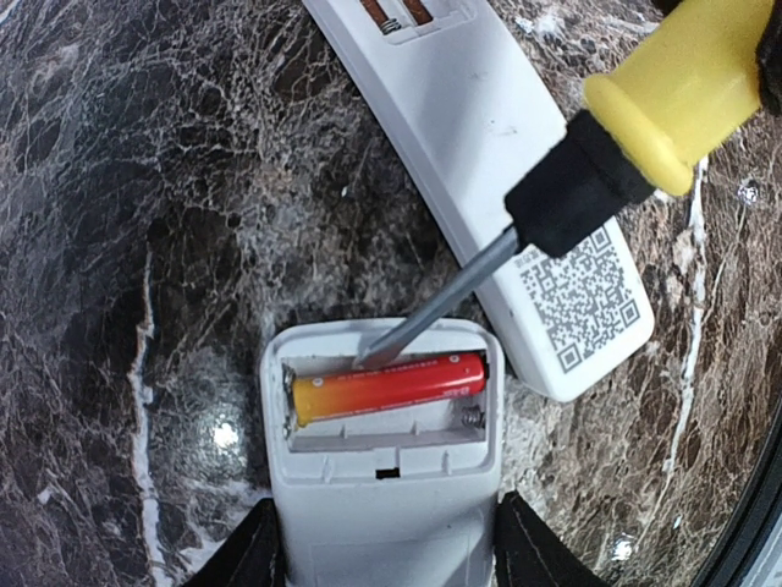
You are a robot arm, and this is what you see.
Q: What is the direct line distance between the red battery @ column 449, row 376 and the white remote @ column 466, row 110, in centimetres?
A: approx. 5.7 centimetres
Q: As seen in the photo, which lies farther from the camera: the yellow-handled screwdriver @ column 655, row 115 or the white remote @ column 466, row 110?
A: the white remote
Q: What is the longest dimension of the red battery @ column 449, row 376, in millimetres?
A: approx. 43 millimetres
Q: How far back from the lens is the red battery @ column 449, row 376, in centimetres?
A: approx. 8.9 centimetres
